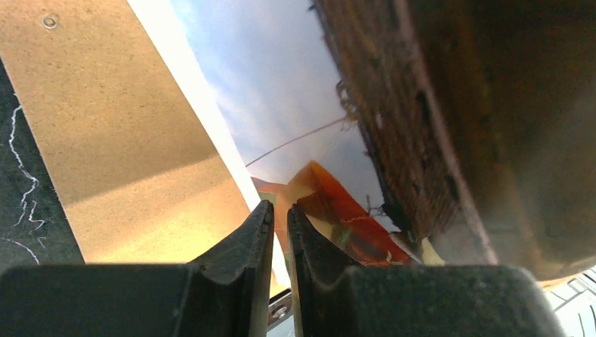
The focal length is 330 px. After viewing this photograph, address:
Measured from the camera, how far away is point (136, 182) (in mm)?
141

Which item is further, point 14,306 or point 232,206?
point 232,206

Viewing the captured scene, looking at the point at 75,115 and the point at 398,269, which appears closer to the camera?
the point at 398,269

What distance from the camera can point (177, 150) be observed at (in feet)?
0.47

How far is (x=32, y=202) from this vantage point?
4.69 inches

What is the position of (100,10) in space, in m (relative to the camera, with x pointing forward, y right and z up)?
(0.092, -0.058, 0.047)

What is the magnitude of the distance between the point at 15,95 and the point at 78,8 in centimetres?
3.3

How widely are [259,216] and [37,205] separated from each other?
0.09 meters

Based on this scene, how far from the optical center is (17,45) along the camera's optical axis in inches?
3.39

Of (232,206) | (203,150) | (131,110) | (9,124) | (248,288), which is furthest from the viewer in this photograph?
(232,206)

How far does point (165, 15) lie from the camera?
4.07 inches

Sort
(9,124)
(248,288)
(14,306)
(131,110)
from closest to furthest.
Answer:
(14,306) < (248,288) < (9,124) < (131,110)

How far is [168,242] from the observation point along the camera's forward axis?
18.2 centimetres

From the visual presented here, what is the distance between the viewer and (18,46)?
8.6 cm

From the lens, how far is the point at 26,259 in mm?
134

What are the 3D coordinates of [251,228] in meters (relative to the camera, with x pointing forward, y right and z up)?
(0.107, -0.015, -0.020)

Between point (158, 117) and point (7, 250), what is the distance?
0.267 feet

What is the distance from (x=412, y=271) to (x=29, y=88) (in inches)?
4.56

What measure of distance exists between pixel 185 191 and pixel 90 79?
0.246 feet

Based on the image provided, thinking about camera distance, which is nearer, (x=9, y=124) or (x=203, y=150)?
(x=9, y=124)

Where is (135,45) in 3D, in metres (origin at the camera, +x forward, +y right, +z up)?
(0.105, -0.054, 0.041)

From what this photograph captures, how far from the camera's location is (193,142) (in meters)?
0.15
